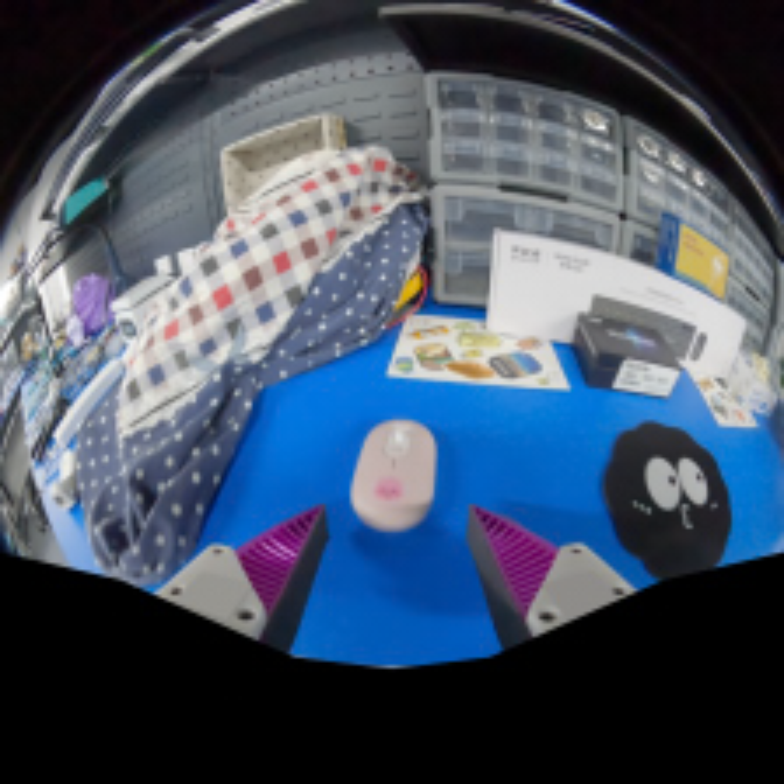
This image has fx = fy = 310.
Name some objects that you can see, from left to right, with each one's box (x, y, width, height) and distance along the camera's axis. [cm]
1. checkered polka dot cloth: [77, 203, 350, 381], 19.3 cm
2. checkered polka dot cloth: [119, 147, 305, 287], 27.1 cm
3. beige plastic basket: [220, 116, 126, 98], 47.1 cm
4. pink computer mouse: [350, 420, 88, 112], 20.4 cm
5. sticker sheet: [388, 315, 182, 77], 38.6 cm
6. clear plastic drawer organizer: [430, 186, 190, 118], 37.1 cm
7. black small box: [574, 315, 108, 81], 27.7 cm

